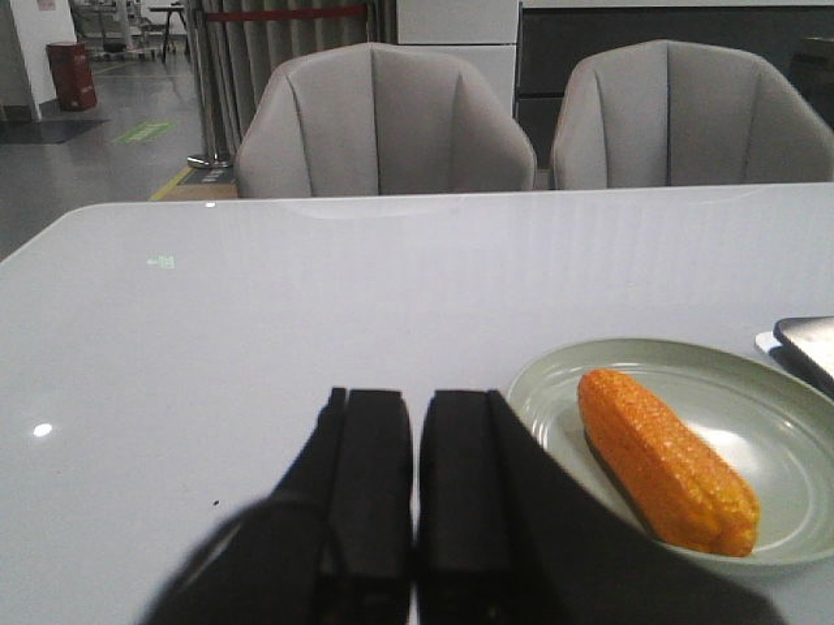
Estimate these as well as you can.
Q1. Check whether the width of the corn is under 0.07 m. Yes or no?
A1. Yes

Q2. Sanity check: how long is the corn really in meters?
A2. ~0.120 m

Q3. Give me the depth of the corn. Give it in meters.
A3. ~0.290 m

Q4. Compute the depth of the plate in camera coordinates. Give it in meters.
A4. ~0.400 m

